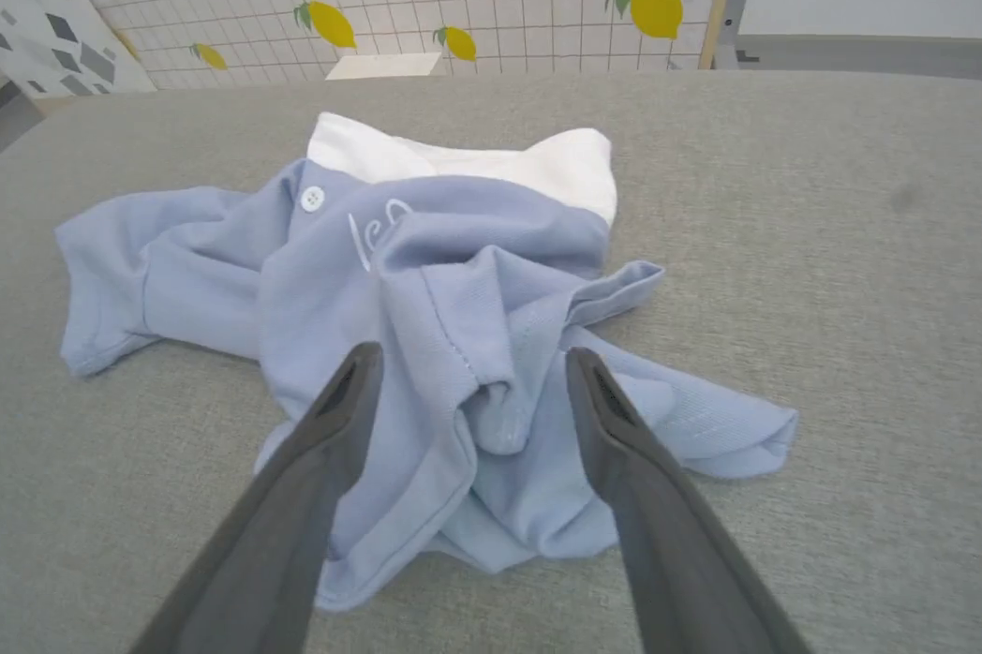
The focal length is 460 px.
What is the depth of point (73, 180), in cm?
39.9
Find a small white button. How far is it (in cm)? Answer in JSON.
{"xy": [312, 198], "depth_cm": 22.2}
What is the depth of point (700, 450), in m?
0.155
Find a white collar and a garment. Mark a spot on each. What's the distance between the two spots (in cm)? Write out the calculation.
White collar: at (562, 168), depth: about 25.0 cm
Garment: at (408, 245), depth: about 17.2 cm
Offset in the image plane: about 9.2 cm
Depth offset = 25.0 - 17.2 = 7.8 cm
Total distance = sqrt(offset in the image plane^2 + depth offset^2) = sqrt(9.2^2 + 7.8^2) = 12.1 cm
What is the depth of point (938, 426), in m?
0.174
